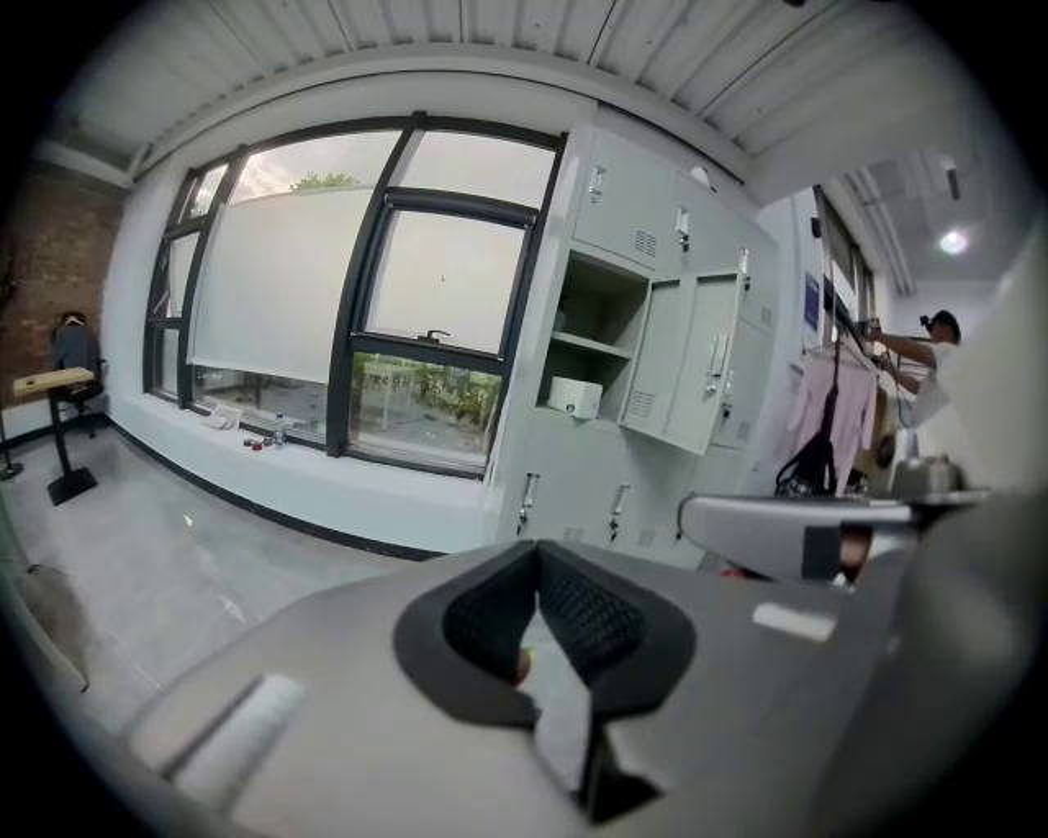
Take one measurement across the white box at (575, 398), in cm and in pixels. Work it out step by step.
Physical span ≈ 13.8 cm
Endpoints: (550, 394), (600, 403)
Span in the image = √((600 − 550)² + (403 − 394)²) = 51 px
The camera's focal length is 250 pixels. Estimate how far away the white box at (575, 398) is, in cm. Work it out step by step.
Distance = focal length × physical span ÷ span in the image = 250 × 13.8 ÷ 51 = 67.6 cm
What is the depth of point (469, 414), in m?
1.40
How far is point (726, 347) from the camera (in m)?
0.42
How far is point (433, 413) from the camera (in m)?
1.37
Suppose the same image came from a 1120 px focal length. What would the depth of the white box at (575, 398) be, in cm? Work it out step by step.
Distance = focal length × physical span ÷ span in the image = 1120 × 13.8 ÷ 51 = 303.1 cm
